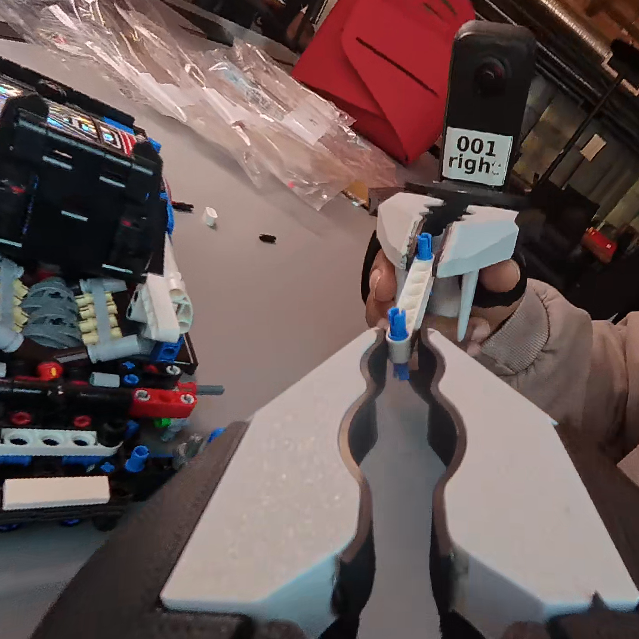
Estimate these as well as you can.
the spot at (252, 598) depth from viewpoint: 6.3 cm.
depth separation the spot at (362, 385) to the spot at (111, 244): 9.7 cm.
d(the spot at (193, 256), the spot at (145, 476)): 20.3 cm.
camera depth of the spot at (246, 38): 126.0 cm.
